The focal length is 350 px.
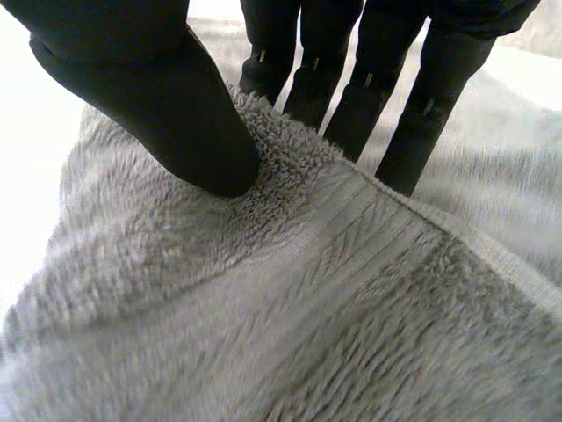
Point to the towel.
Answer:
[307, 326]

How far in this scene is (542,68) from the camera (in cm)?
45.1
